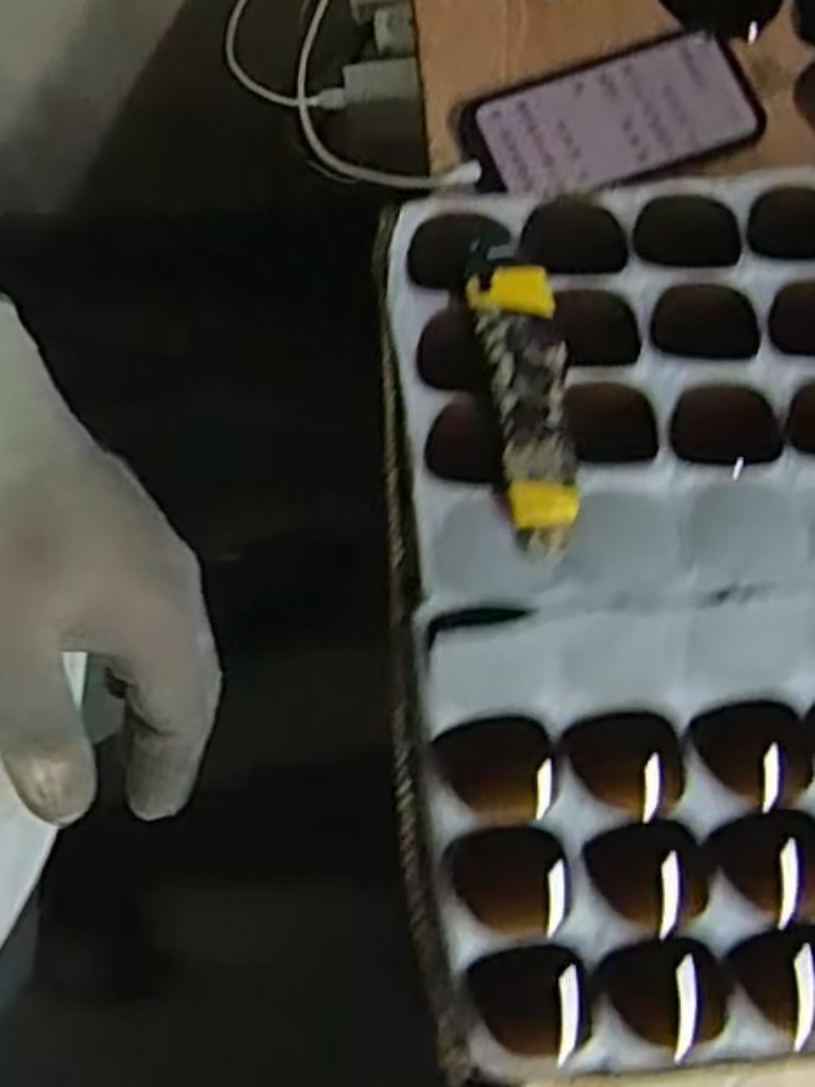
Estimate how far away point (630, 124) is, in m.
0.58
